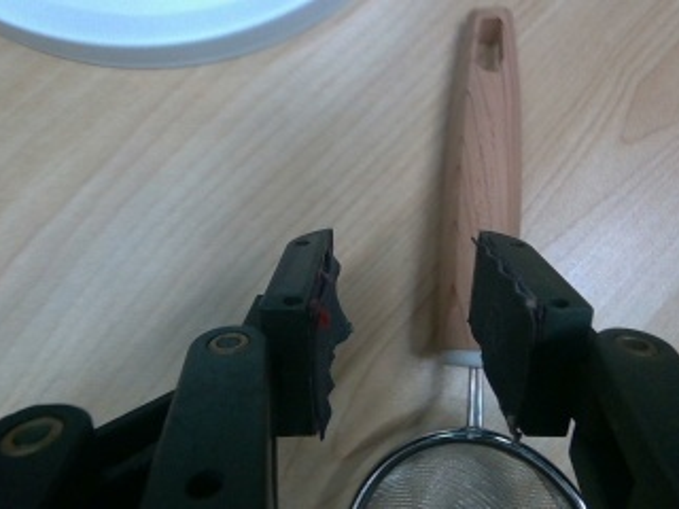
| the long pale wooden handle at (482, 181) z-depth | 138 millimeters |
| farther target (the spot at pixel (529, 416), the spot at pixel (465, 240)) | the spot at pixel (465, 240) |
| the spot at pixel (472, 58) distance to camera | 153 millimeters |
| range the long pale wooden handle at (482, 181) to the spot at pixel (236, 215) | 80 millimeters |
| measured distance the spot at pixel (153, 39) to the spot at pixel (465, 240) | 121 millimeters |
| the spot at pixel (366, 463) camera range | 144 millimeters |
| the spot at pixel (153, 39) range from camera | 154 millimeters |
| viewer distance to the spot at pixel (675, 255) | 155 millimeters |
